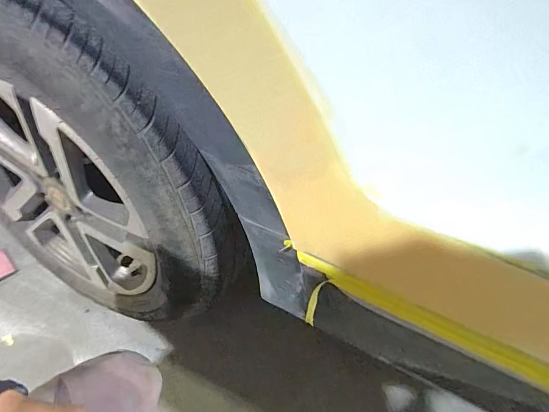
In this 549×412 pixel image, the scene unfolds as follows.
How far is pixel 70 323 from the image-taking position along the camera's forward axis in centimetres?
73.5

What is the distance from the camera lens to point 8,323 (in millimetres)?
711

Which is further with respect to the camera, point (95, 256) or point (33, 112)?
point (95, 256)

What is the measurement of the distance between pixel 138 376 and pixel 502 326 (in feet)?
1.457

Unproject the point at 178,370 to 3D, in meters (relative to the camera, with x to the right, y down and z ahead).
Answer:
(-0.212, 0.357, 0.722)

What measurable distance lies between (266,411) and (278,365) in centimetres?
8.9

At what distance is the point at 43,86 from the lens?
0.364 metres

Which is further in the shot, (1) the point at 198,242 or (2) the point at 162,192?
(1) the point at 198,242

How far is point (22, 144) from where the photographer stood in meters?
0.505

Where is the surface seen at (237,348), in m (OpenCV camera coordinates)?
(-0.087, 0.317, 0.759)

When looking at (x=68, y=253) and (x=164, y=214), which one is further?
(x=68, y=253)

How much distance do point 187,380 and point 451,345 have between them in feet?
1.854

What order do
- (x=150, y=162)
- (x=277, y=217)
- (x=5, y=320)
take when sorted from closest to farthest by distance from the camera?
(x=277, y=217) → (x=150, y=162) → (x=5, y=320)

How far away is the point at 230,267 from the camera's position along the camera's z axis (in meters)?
0.525

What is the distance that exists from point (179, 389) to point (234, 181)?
57.3cm

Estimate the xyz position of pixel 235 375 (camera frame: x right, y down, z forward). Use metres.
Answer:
(-0.089, 0.364, 0.730)

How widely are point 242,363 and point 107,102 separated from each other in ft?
1.999

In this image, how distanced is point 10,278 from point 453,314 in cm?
93.7

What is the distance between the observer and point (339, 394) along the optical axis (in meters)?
0.717

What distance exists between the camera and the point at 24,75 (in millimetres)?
368

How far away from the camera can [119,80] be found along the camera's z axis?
355mm

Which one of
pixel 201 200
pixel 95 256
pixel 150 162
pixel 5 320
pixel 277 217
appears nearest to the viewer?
pixel 277 217

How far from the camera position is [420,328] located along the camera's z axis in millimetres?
339
